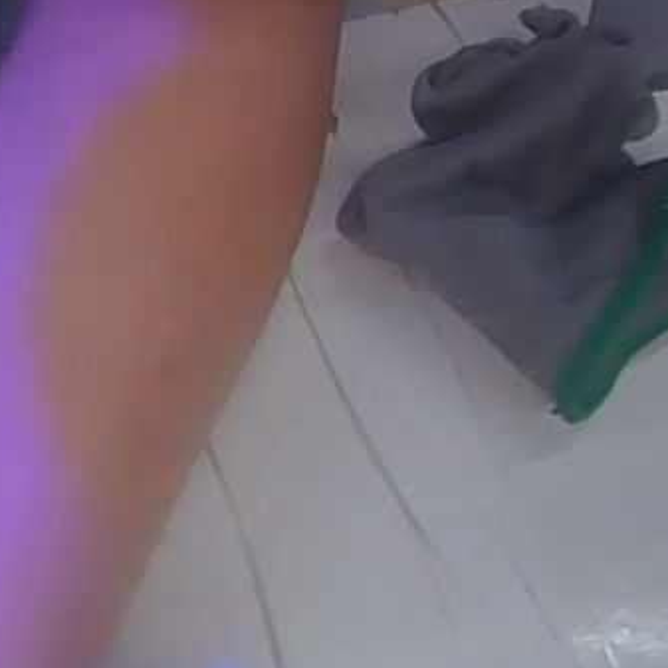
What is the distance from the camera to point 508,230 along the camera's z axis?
249 millimetres

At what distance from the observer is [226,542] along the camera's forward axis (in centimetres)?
22.9

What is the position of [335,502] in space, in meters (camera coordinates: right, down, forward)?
(0.000, 0.035, 0.235)

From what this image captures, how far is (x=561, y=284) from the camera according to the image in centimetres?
23.6

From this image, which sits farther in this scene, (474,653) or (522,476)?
(522,476)

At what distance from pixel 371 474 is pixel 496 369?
3.5 centimetres

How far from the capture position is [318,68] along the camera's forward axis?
245 millimetres

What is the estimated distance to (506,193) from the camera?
9.79 inches

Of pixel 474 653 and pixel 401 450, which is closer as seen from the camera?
pixel 474 653

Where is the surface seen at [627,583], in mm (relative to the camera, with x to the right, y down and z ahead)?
(56, 48, 222)

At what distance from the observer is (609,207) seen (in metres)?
0.254

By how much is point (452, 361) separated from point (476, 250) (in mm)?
26

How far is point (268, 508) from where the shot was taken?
0.234m

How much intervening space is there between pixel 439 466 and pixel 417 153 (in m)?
0.069

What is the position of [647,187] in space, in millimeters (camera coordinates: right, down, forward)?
(69, -33, 249)

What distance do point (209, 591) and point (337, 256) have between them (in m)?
0.087

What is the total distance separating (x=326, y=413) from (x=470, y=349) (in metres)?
0.035

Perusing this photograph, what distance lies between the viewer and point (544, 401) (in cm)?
23.6

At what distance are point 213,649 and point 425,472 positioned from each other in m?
0.057

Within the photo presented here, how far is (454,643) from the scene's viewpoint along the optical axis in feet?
0.717
